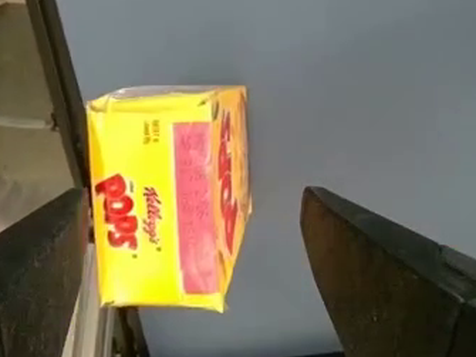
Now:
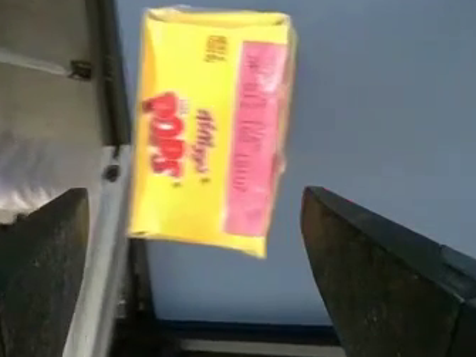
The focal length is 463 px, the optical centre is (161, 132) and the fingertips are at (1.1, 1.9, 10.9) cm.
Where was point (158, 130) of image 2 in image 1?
[112, 209]
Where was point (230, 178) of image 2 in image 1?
[181, 244]
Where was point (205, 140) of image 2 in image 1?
[153, 213]
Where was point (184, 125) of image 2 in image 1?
[133, 203]
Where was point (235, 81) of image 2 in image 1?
[172, 159]
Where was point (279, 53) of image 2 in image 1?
[206, 130]
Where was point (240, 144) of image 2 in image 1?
[184, 213]
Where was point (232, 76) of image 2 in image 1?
[168, 154]
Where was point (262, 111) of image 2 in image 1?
[199, 182]
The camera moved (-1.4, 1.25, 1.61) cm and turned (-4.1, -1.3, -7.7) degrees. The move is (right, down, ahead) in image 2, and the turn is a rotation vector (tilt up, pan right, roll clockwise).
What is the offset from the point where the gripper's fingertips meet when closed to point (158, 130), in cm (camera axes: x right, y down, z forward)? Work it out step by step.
In image 1: (112, 209)
Lens distortion: small
Without the rotation = (112, 209) rotated by (4.1, 1.3, 7.7) degrees = (115, 169)
Disparity in x = 115 − 158 = -43 px
Pixels from centre = 115 − 161 = -46 px
Depth = (focal length × move right − pixels from centre × move ahead) ÷ disparity = (463 × (-1.4) − (-46) × 1.61) ÷ (-43) = (-648.2 − (-74.06)) ÷ (-43) = -574.14 ÷ (-43) = 13.4 cm
Right of the camera = (x − centre x) × depth ÷ focal length = (158 − 161) × 13.4 ÷ 463 = -0.1 cm
Down from the camera = (y − centre y) × depth ÷ focal length = (130 − 132) × 13.4 ÷ 463 = -0.1 cm
Offset = (right, down, depth) − fingertips = (-0.1, -0.1, 13.4) − (1.1, 1.9, 10.9) = (-1.2, -2.0, 2.5) cm
Would closing now pinch that exact spot? no
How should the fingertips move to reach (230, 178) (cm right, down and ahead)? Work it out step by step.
In image 1: (181, 244)
Lens distortion: small
Without the rotation = (181, 244) rotated by (4.1, 1.3, 7.7) degrees = (178, 212)
Disparity in x = 178 − 230 = -52 px
Pixels from centre = 178 − 161 = 17 px
Depth = (focal length × move right − pixels from centre × move ahead) ÷ disparity = (463 × (-1.4) − 17 × 1.61) ÷ (-52) = (-648.2 − 27.37) ÷ (-52) = -675.57 ÷ (-52) = 13.0 cm
Right of the camera = (x − centre x) × depth ÷ focal length = (230 − 161) × 13.0 ÷ 463 = 1.9 cm
Down from the camera = (y − centre y) × depth ÷ focal length = (178 − 132) × 13.0 ÷ 463 = 1.3 cm
Offset = (right, down, depth) − fingertips = (1.9, 1.3, 13.0) − (1.1, 1.9, 10.9) = (0.8, -0.6, 2.1) cm
Would closing now pinch that exact spot? no
